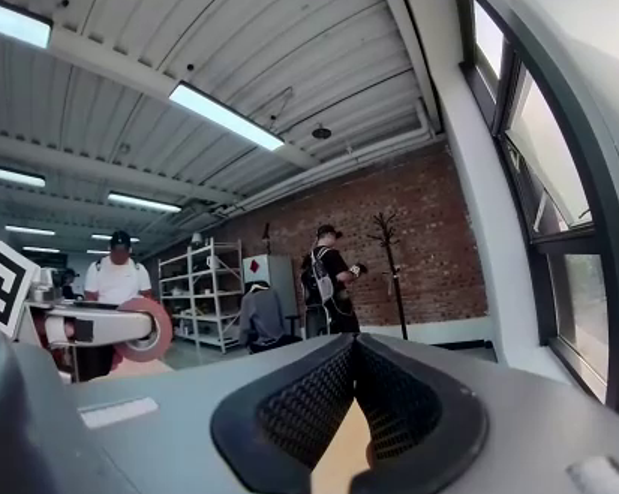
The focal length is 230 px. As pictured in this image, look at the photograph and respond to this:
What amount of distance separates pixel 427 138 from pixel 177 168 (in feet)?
11.695

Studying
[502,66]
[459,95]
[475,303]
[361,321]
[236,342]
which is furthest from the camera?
[236,342]

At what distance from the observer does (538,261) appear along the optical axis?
0.966 m

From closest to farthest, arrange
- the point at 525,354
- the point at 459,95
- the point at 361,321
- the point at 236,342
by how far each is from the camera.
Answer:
the point at 525,354
the point at 459,95
the point at 361,321
the point at 236,342

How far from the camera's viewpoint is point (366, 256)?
9.618 feet

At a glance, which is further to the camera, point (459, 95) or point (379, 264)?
point (379, 264)

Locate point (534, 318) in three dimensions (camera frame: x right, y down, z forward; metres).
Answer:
(1.403, 0.510, 0.991)

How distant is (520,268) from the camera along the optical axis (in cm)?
105.8

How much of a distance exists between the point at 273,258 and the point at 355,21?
2.931m

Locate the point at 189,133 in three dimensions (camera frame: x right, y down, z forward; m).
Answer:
(-1.500, -1.319, 2.458)

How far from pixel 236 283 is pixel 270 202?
1.717m

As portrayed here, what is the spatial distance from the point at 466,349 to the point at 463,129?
2.323 metres

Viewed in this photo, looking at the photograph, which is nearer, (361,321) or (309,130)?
(309,130)

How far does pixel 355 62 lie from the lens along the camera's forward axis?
1.597 m

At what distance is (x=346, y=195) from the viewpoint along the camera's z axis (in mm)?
3124

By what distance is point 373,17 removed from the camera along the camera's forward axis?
3.727ft

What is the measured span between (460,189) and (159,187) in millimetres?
4454

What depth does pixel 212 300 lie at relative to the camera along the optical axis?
4.668 metres

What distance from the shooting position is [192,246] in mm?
4532

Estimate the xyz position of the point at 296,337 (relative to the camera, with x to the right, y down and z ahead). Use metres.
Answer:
(-0.177, 1.064, 2.614)

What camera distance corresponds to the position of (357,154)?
8.434 feet

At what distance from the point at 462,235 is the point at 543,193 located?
1341mm

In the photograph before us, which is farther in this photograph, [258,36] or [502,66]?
[258,36]
